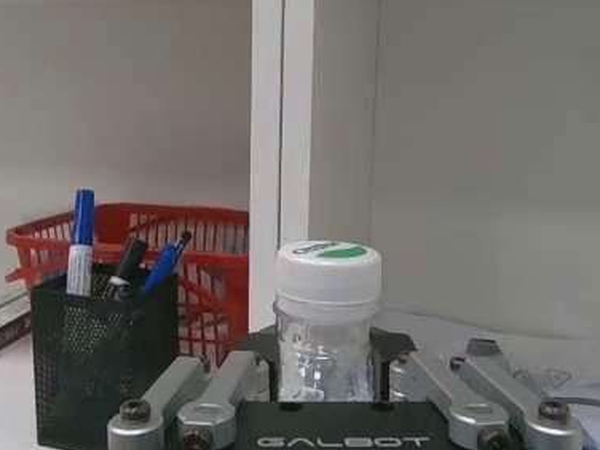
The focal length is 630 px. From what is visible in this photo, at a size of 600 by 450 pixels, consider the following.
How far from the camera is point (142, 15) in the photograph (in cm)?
63.6

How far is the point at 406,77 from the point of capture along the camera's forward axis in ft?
1.908

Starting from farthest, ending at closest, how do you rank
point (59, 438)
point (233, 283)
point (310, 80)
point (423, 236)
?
point (423, 236)
point (233, 283)
point (59, 438)
point (310, 80)

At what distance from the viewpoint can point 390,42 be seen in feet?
1.898

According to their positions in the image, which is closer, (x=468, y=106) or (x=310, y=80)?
(x=310, y=80)

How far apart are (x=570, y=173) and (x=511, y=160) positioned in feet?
0.170

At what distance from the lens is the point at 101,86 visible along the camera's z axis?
0.664 metres

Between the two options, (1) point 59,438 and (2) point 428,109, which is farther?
(2) point 428,109

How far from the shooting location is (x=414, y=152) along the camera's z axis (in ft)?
1.947

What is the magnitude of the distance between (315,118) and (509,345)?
30.1 centimetres

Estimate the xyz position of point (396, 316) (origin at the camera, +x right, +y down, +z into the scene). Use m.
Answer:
(0.092, 0.088, 0.605)

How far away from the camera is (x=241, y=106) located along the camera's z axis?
628 mm

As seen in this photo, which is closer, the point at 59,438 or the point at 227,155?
the point at 59,438

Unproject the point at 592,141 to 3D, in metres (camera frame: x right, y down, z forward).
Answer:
(0.257, -0.074, 0.550)

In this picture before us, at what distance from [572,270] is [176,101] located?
1.375 ft

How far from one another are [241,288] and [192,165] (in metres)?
0.222

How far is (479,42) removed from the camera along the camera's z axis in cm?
55.8

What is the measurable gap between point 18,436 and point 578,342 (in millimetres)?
472

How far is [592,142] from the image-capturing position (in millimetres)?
550

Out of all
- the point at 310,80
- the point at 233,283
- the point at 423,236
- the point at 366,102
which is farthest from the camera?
the point at 423,236

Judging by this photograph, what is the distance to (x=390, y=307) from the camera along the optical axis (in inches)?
24.57

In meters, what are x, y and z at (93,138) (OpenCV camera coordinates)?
(-0.226, -0.095, 0.678)

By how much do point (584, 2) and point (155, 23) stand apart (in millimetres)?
406
